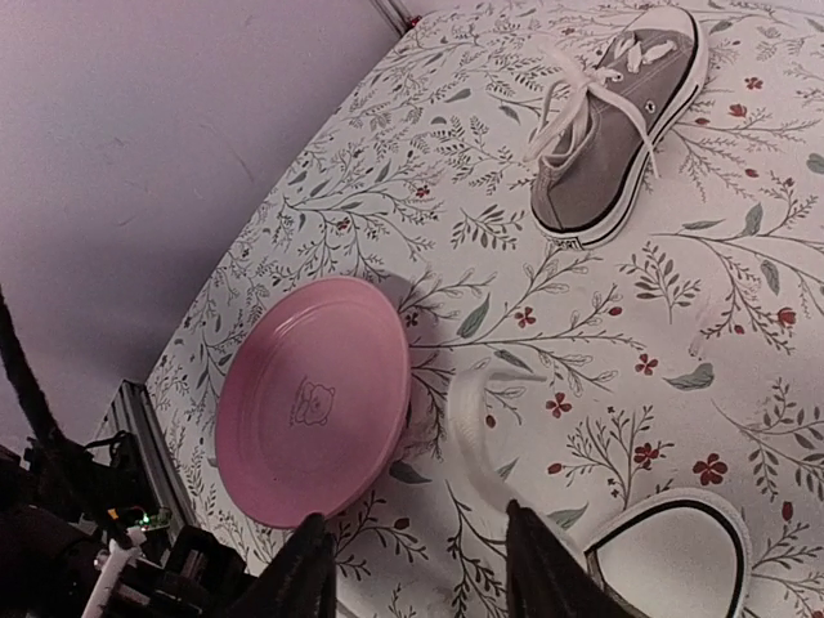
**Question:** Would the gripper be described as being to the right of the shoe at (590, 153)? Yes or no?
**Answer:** No.

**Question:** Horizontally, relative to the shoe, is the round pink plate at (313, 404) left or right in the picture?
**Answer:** Left.

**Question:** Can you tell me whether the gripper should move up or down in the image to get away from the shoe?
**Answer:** Down.

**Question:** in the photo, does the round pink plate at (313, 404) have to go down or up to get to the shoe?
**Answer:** Up.

